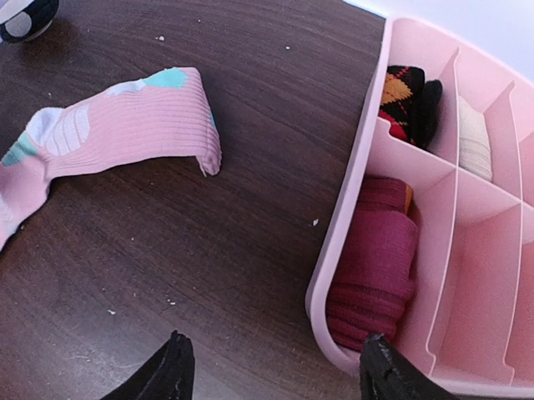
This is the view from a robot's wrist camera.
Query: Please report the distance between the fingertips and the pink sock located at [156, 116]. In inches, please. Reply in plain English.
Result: The pink sock located at [156, 116] lies roughly 6.5 in from the fingertips.
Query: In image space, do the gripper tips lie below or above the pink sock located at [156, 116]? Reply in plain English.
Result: In the photo, the gripper tips are below the pink sock located at [156, 116].
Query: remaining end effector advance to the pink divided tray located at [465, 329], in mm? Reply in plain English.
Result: The approach depth from the fingertips to the pink divided tray located at [465, 329] is about 36 mm.
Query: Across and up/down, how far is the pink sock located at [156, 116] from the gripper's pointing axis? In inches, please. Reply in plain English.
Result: In gripper coordinates, pointing the fingers straight at the pink sock located at [156, 116] calls for a shift of 3.3 in left and 2.6 in up.
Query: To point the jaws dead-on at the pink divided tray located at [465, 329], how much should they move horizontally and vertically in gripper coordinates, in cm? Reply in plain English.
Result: The in-plane displacement from the gripper axis to the pink divided tray located at [465, 329] amounts to 13.1 cm right and 5.4 cm down.
